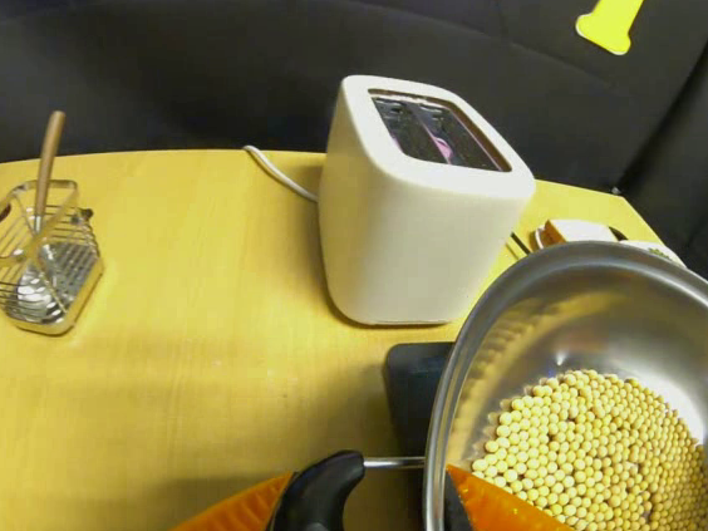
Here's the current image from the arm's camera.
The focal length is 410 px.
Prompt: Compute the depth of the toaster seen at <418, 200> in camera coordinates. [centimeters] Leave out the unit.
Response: 24.8

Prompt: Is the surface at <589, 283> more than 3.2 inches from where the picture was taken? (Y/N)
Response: Y

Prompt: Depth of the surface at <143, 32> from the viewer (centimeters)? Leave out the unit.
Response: 43.7

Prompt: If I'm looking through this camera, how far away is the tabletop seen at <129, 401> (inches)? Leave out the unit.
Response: 9.9

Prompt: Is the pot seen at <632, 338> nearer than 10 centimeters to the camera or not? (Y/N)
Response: N

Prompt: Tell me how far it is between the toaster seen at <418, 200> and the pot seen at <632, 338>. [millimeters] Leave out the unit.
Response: 170

